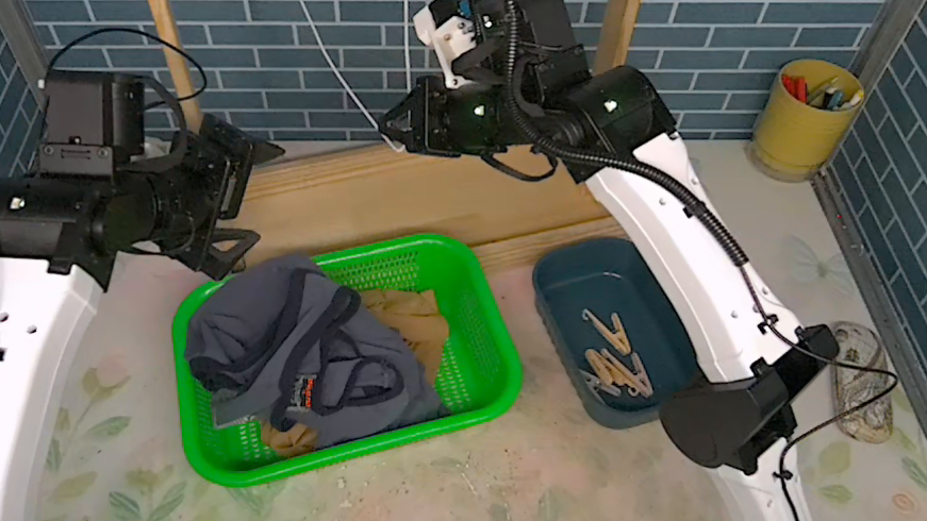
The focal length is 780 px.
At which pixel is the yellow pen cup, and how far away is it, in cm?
(803, 122), 112.1 cm
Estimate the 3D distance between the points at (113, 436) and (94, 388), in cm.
7.4
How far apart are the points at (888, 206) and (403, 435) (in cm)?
78.0
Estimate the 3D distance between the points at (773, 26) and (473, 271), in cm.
55.7
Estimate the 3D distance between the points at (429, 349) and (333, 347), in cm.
17.1
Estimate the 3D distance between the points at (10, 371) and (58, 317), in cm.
3.9
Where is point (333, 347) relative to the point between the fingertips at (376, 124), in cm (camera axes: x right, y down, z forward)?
-5.3, 23.4, 9.6
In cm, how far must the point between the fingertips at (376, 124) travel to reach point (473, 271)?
28.4
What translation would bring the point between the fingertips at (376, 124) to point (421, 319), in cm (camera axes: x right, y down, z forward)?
4.5, 21.9, 21.7
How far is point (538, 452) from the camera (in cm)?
92.3
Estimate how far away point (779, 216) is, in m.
1.184
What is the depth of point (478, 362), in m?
0.982
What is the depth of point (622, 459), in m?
0.919
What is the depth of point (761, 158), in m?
1.194
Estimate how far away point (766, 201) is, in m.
1.188
